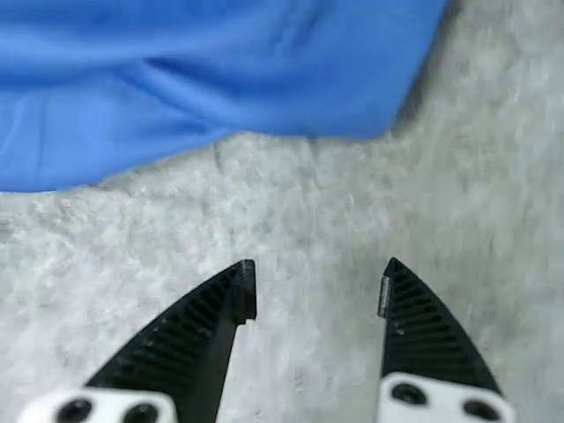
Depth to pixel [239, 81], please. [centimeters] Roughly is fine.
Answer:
Around 17 centimeters.
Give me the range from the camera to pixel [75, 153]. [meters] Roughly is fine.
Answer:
That's 0.18 meters.
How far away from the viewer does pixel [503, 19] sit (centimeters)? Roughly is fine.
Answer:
Maybe 17 centimeters.
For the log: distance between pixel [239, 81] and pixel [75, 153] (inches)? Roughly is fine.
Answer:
Approximately 3 inches.
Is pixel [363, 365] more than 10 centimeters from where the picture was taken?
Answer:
yes
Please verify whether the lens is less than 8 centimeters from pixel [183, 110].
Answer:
no
